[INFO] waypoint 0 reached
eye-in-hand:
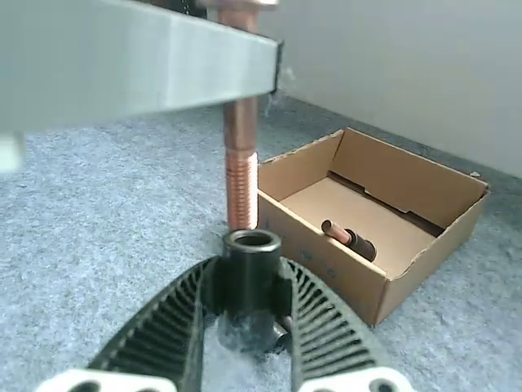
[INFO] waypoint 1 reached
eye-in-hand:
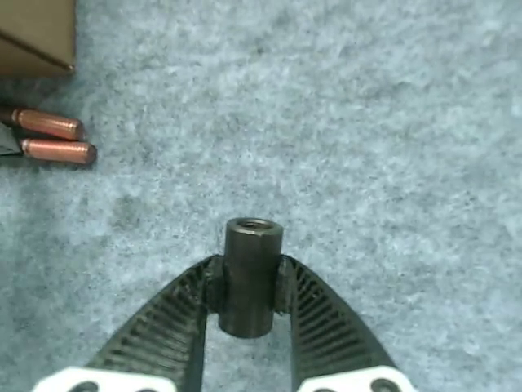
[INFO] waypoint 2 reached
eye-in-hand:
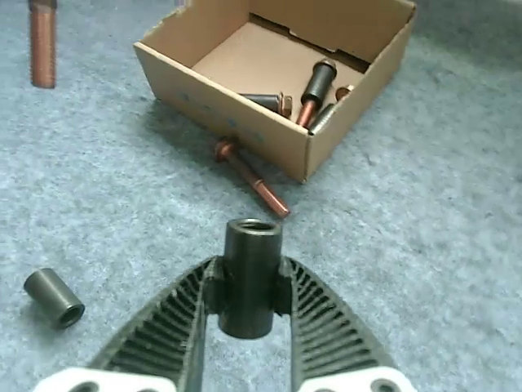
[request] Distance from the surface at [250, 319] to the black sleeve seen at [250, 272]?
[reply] I get 1.5 cm.
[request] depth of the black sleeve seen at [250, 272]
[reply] Somewhere near 11.2 cm.
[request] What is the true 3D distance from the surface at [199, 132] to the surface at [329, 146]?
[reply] They're about 10.2 cm apart.
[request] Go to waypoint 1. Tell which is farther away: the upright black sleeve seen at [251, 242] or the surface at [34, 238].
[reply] The surface at [34, 238] lies farther out.
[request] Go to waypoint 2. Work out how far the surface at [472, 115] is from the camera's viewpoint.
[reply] Its depth is about 28.7 cm.
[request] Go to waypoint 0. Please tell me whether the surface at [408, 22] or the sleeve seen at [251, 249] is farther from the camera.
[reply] The surface at [408, 22] is further away.
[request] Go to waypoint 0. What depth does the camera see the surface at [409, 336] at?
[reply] 24.4 cm or so.
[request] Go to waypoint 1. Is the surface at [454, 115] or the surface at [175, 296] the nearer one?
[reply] The surface at [175, 296], it seems.
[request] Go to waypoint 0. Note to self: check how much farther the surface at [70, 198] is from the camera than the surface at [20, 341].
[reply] by 13.3 cm
